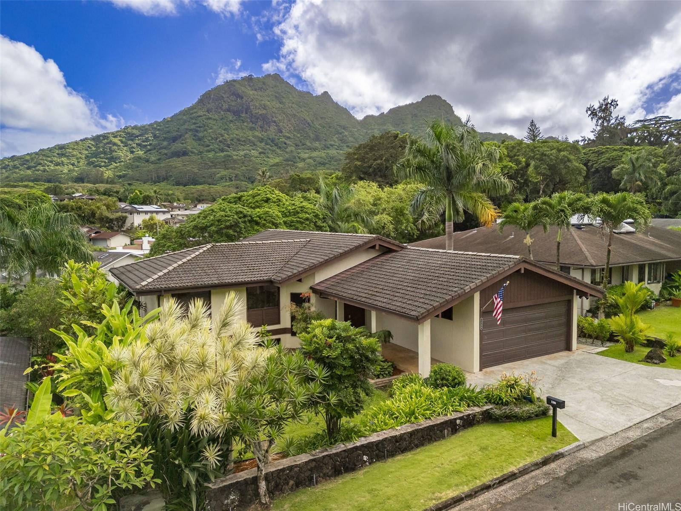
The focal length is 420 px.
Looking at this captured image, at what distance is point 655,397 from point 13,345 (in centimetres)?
2159

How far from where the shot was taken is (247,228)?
28328 mm

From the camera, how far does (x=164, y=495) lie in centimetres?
664

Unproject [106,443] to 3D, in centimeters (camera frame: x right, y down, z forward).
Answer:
(-315, 253, 565)

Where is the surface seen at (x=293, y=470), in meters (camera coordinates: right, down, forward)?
(-0.83, 3.74, 7.30)

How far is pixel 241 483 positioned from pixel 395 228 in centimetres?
2953

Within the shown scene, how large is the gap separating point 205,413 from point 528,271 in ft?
37.8

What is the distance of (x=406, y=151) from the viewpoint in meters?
20.3

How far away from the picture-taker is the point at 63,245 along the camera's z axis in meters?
19.9

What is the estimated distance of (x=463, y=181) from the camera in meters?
19.8

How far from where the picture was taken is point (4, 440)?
15.7 feet

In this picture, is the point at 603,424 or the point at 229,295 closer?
the point at 229,295

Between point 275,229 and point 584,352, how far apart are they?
1867cm

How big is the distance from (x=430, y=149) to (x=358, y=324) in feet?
29.0

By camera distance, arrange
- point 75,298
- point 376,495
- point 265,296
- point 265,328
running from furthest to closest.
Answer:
point 265,296
point 75,298
point 265,328
point 376,495

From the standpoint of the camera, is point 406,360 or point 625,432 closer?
point 625,432

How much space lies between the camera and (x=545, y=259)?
23.4 meters

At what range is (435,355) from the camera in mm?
14719

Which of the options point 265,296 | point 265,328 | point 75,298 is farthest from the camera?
point 265,296

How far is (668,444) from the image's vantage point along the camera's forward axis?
868 centimetres

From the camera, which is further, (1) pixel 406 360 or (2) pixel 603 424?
(1) pixel 406 360

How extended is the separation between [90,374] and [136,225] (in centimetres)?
7834

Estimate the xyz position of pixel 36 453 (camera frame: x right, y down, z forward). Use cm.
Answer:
(-358, 233, 494)
